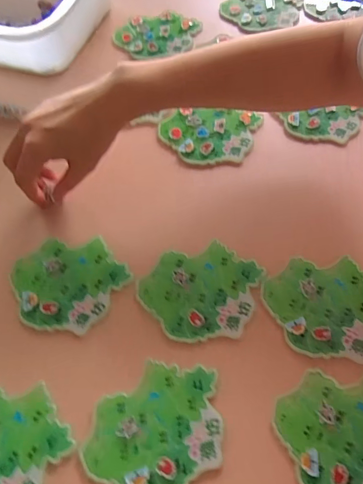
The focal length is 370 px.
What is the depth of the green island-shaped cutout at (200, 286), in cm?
34.8
